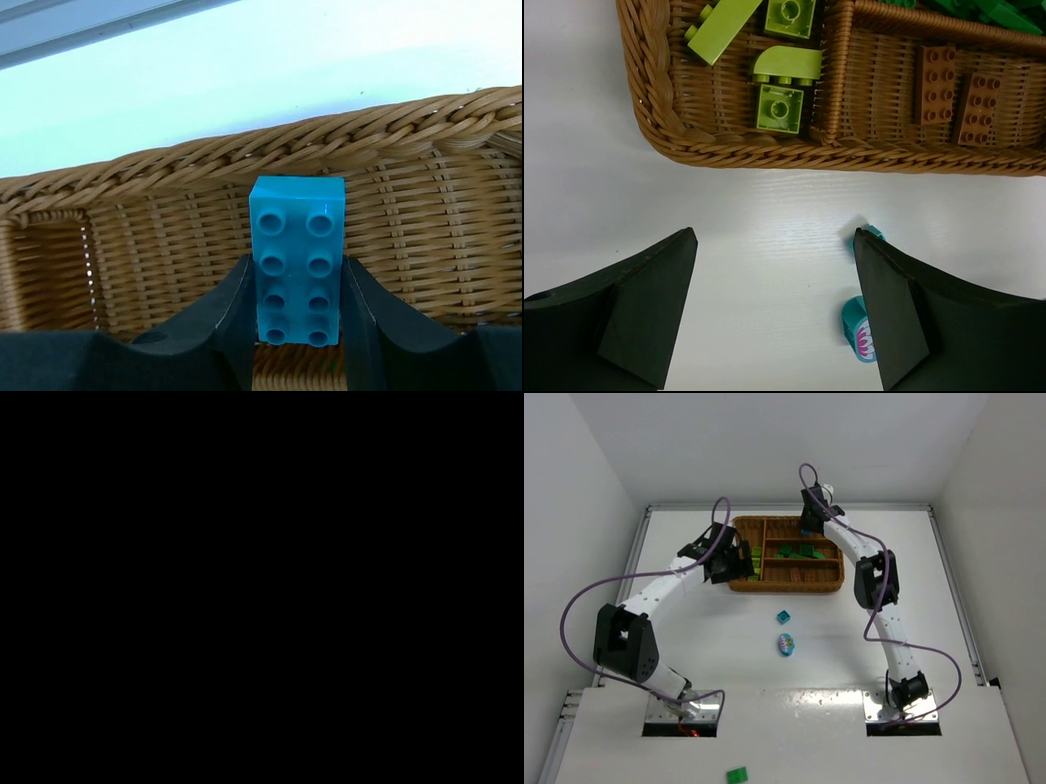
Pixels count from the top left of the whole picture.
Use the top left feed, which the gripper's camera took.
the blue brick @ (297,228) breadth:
1.2 inches
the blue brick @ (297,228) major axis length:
2.5 inches
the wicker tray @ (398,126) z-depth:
5.7 inches
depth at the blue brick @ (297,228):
5.1 inches
